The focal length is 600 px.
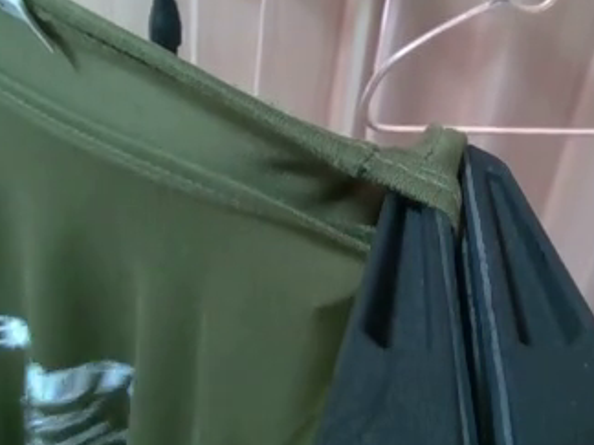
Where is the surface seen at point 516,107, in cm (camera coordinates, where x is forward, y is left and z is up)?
(70.1, -27.2, 14.3)

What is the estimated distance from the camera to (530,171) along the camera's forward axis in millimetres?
720

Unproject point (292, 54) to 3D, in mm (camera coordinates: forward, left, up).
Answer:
(889, 3, 249)

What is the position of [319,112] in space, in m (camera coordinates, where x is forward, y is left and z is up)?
(0.899, -0.038, 0.165)

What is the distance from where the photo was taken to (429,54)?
29.16 inches

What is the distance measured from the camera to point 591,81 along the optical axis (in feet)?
2.046

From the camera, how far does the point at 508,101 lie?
706mm

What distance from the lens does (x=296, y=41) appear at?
2.864 feet

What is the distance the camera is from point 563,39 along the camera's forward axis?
62.7cm

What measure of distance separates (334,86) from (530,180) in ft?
1.026

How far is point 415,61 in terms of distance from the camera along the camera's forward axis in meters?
0.761

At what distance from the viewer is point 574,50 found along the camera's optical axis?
622 millimetres

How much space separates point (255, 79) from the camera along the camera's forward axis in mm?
969
